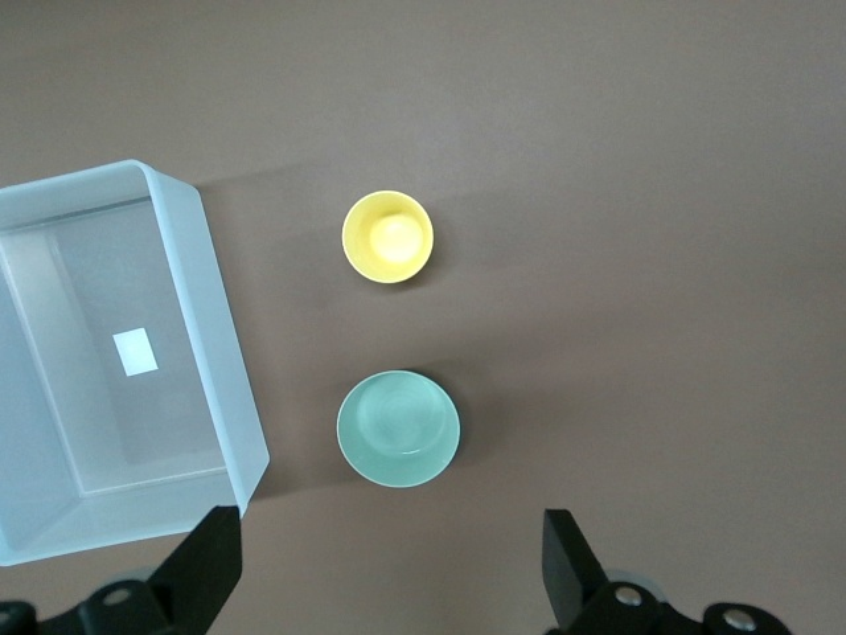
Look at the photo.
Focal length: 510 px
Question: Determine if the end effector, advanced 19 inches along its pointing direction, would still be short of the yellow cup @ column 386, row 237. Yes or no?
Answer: no

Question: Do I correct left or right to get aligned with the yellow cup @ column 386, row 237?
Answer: left

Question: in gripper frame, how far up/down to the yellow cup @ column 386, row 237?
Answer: up by 4.6 inches

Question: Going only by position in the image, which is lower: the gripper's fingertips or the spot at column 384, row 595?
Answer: the spot at column 384, row 595

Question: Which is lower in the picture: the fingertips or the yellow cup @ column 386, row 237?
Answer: the fingertips

